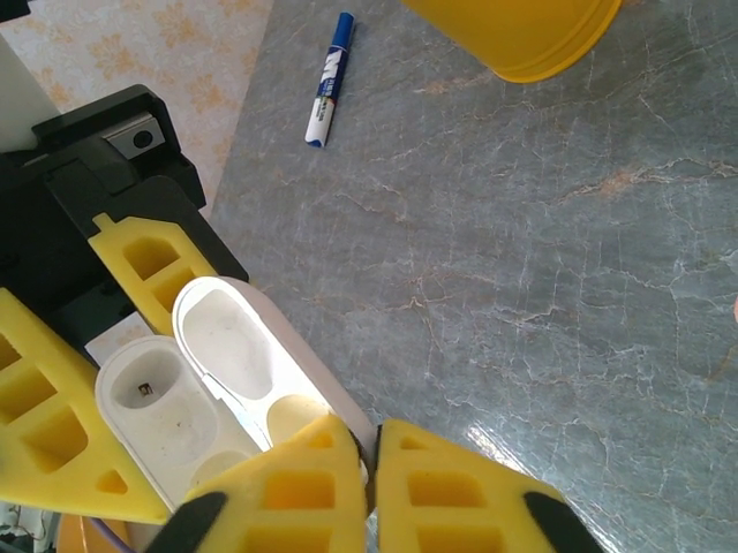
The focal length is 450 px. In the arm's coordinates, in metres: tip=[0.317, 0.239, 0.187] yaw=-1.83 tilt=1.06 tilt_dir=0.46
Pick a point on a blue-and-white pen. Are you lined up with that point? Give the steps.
Blue-and-white pen: at (329, 80)
Going straight down, the gripper lands at: (663, 414)
Gap right in the image ≈ -0.232 m
Gap up in the image ≈ 0.301 m
Image right, in the arm's axes = (cos(yaw), sin(yaw)) = (cos(-1.83), sin(-1.83)) = (-0.256, -0.967)
Image up, in the arm's axes = (-sin(yaw), cos(yaw)) = (0.967, -0.256)
Move = gap right * image right + gap up * image up = -0.232 * (-0.256, -0.967) + 0.301 * (0.967, -0.256) = (0.350, 0.147) m
New position = tip + move = (0.317, 0.239) + (0.350, 0.147) = (0.667, 0.386) m
Length of the move = sqrt(0.350^2 + 0.147^2) = 0.380 m
Lined up (within 0.02 m)? 0.380 >= 0.02, so no
